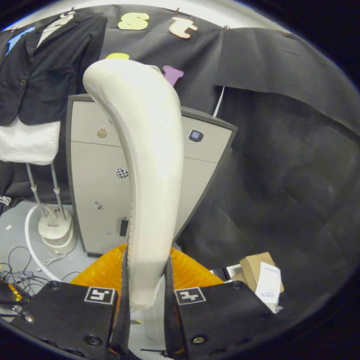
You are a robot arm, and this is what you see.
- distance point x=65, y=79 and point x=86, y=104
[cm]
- 17.2 cm
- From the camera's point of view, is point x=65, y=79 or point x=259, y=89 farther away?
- point x=259, y=89
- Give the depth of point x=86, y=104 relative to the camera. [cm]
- 34.6 cm
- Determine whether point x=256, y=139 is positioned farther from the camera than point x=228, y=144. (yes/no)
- yes
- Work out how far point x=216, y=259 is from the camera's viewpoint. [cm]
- 105.4 cm
